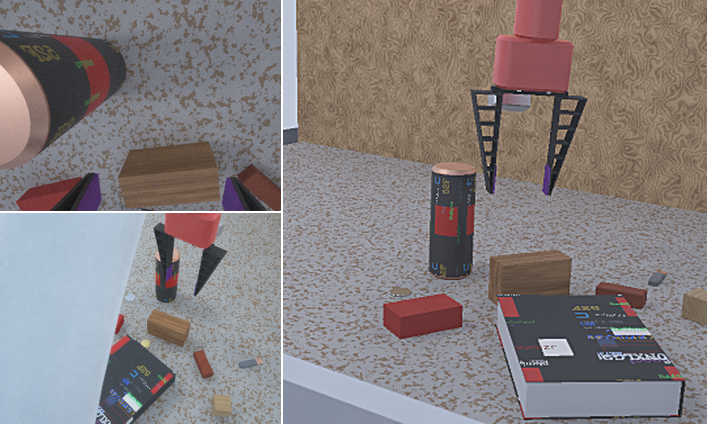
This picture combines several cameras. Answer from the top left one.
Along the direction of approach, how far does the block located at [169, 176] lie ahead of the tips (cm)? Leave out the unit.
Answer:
6.0
